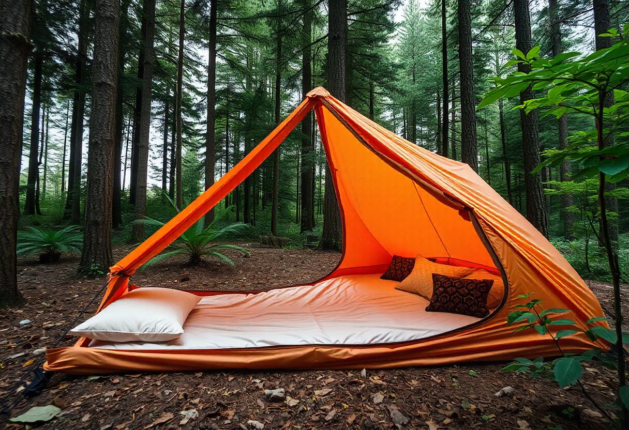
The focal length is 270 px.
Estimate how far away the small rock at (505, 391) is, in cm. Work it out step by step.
Edges: (494, 393), (514, 390)
True size ≈ 10.3 cm
Size in the image = √((514 − 494)² + (393 − 390)²) = 20 px
Depth = focal length × true size / size in the image = 270 × 10.3 / 20 = 139.1 cm
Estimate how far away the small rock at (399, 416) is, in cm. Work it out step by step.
Edges: (388, 405), (406, 424)
True size ≈ 12.2 cm
Size in the image = √((406 − 388)² + (424 − 405)²) = 26 px
Depth = focal length × true size / size in the image = 270 × 12.2 / 26 = 126.7 cm
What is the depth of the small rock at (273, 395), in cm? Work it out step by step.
Edges: (265, 394), (285, 392)
True size ≈ 10.4 cm
Size in the image = √((285 − 265)² + (394 − 392)²) = 20 px
Depth = focal length × true size / size in the image = 270 × 10.4 / 20 = 140.4 cm
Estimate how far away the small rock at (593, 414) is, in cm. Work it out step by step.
Edges: (582, 411), (602, 416)
True size ≈ 9.5 cm
Size in the image = √((602 − 582)² + (416 − 411)²) = 21 px
Depth = focal length × true size / size in the image = 270 × 9.5 / 21 = 122.1 cm
